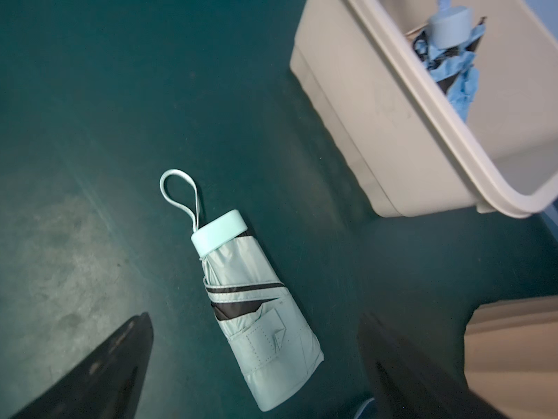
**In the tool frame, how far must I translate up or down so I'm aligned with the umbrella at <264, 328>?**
Shift 10.8 centimetres down.

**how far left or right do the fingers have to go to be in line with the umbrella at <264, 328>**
Should be 1.1 centimetres right.

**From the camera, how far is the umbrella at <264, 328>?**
21.7 centimetres or so.

